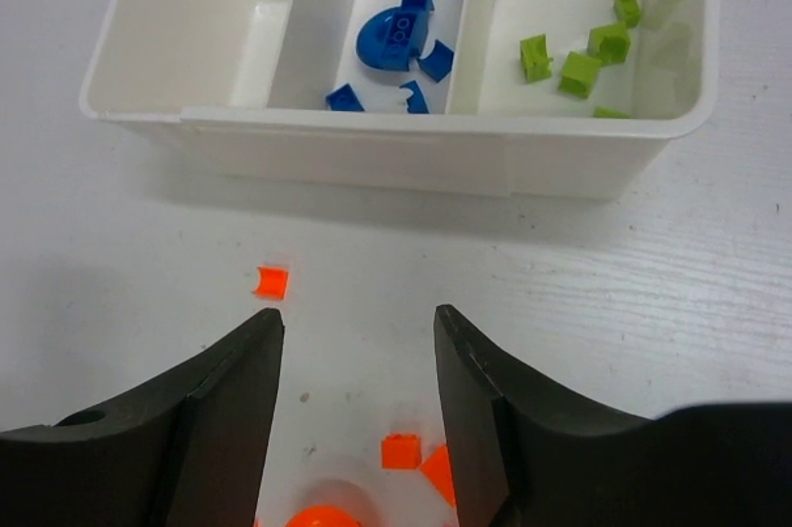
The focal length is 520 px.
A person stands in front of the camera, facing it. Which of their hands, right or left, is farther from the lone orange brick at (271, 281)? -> left
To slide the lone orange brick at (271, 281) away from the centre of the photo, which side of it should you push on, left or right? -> right
